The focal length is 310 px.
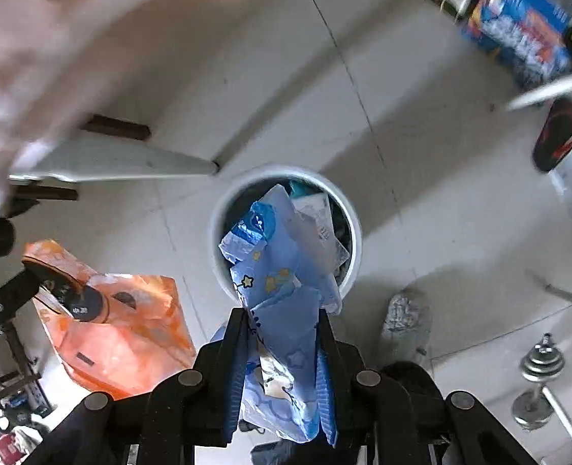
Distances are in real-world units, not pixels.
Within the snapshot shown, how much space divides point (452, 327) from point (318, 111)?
61.3cm

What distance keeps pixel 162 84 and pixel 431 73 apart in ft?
2.352

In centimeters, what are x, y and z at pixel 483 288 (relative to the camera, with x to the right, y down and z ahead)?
(47.9, 13.3, 63.8)

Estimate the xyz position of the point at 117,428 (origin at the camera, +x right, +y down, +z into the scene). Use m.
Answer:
(-0.044, 0.051, 0.062)

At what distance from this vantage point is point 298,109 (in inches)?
27.52

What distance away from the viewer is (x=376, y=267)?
697 mm

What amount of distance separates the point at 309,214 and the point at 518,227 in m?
0.538

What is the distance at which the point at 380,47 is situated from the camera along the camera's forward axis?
2.078 ft

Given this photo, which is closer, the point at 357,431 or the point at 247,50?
the point at 357,431

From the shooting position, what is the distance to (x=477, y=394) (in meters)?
0.659

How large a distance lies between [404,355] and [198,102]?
2.628ft

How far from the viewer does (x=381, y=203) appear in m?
0.680

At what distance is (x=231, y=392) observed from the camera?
7.9 centimetres

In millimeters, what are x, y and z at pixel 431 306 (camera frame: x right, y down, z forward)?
(337, 169, 656)

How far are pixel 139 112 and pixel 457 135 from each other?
85.7cm

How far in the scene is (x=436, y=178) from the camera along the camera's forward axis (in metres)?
0.643

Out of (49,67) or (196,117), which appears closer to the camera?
(49,67)

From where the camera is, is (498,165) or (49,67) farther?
(498,165)

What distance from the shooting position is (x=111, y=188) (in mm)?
858

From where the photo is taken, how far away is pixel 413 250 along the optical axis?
26.50 inches

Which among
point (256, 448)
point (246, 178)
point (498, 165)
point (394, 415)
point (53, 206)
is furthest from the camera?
point (53, 206)

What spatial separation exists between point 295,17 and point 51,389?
74.93 inches

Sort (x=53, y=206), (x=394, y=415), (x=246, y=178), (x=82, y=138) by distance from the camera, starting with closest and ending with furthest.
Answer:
1. (x=394, y=415)
2. (x=82, y=138)
3. (x=246, y=178)
4. (x=53, y=206)
